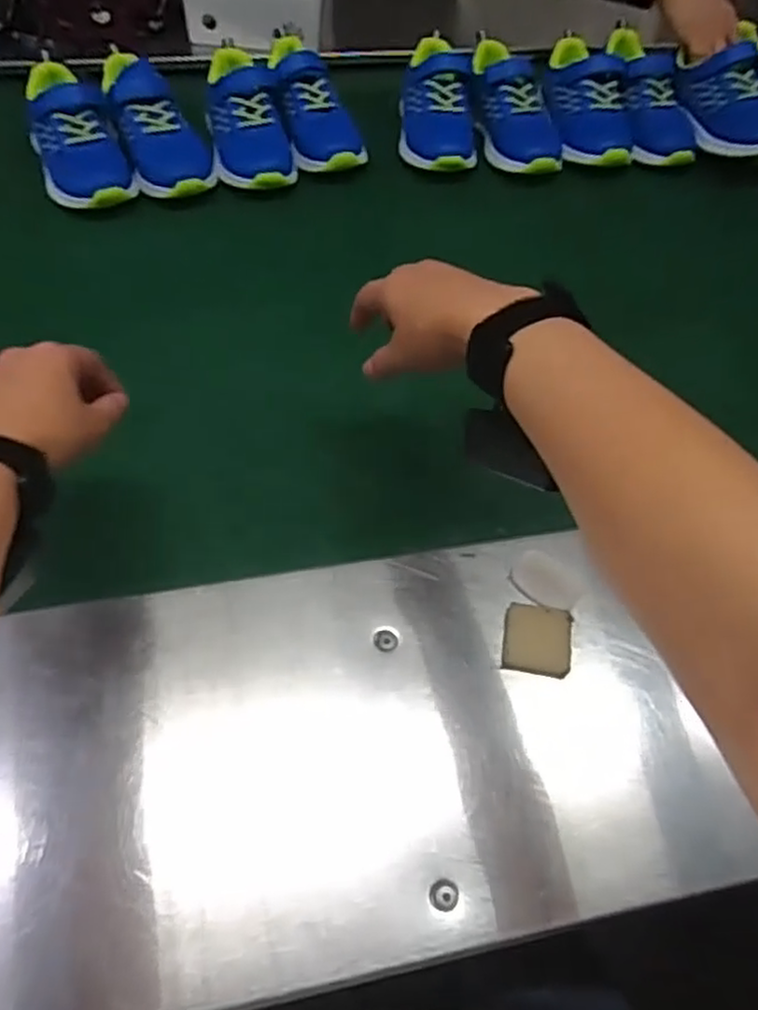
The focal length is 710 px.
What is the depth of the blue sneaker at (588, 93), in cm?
87.7
